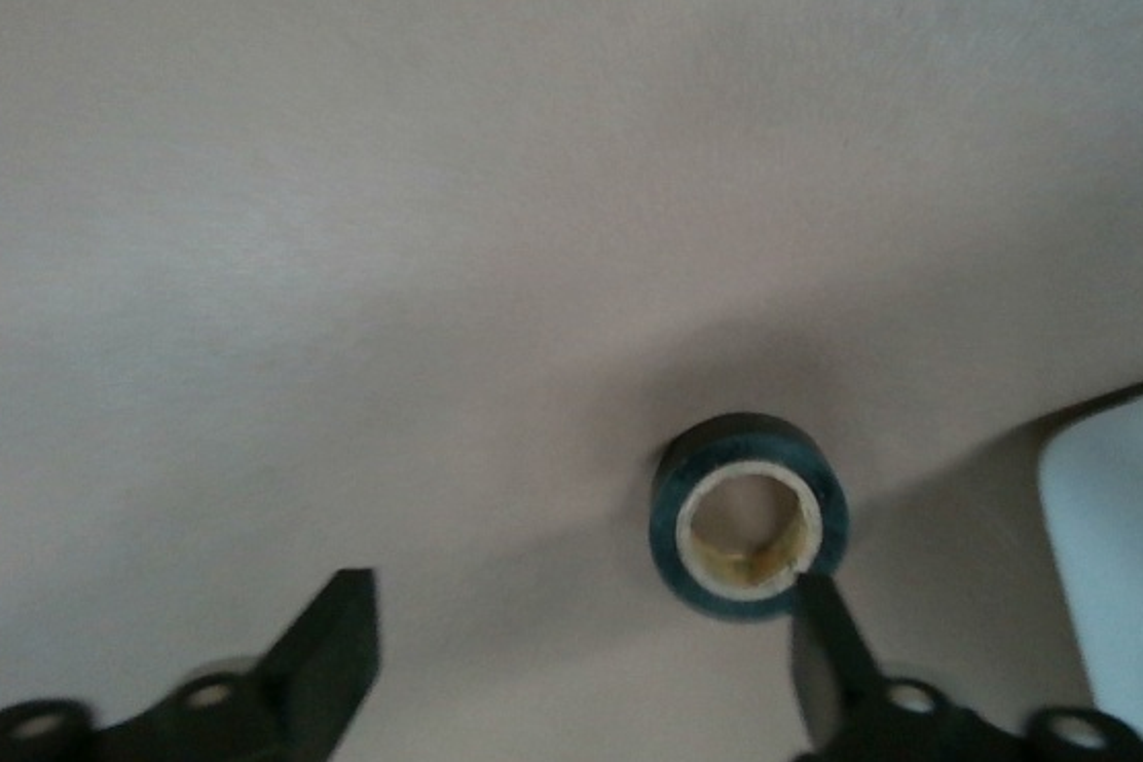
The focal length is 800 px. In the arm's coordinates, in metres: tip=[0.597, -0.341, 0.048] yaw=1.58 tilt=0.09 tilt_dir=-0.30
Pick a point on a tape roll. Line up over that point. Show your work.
Tape roll: pixel (724, 580)
Going straight down, the gripper lands at: (601, 522)
Offset right in the picture ≈ 0.032 m
Offset up in the picture ≈ -0.010 m
Picture right, in the arm's axes = (cos(yaw), sin(yaw)) = (cos(1.58), sin(1.58)) = (-0.009, 1.000)
Picture up, in the arm's axes = (-sin(yaw), cos(yaw)) = (-1.000, -0.009)
Move = offset right × picture right + offset up × picture up = 0.032 × (-0.009, 1.000) + (-0.010) × (-1.000, -0.009) = (0.010, 0.032) m
New position = tip + move = (0.597, -0.341) + (0.010, 0.032) = (0.607, -0.309) m
Length of the move = √(0.010² + 0.032²) = 0.034 m
Lined up already (within 0.02 m)? 0.034 ≥ 0.02, so no
